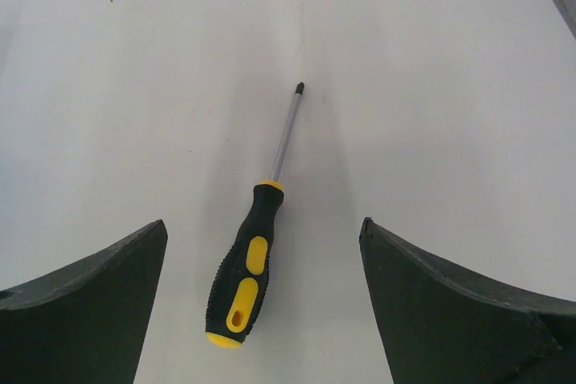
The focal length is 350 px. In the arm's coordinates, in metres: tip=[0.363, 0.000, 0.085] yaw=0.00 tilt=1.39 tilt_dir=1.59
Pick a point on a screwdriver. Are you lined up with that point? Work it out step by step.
Screwdriver: at (241, 282)
Spot straight below the gripper: (276, 275)
Offset right in the image ~ -0.017 m
Offset up in the image ~ -0.011 m
Image right, in the arm's axes = (cos(yaw), sin(yaw)) = (cos(0.00), sin(0.00)) = (1.000, 0.000)
Image up, in the arm's axes = (-sin(yaw), cos(yaw)) = (0.000, 1.000)
Move = offset right * image right + offset up * image up = -0.017 * (1.000, 0.000) + (-0.011) * (0.000, 1.000) = (-0.017, -0.011) m
Target = tip + move = (0.363, 0.000) + (-0.017, -0.011) = (0.346, -0.011) m
Distance to move = sqrt((-0.017)**2 + (-0.011)**2) = 0.02025 m
Lined up (within 0.02 m)? 0.02025 >= 0.02, so no
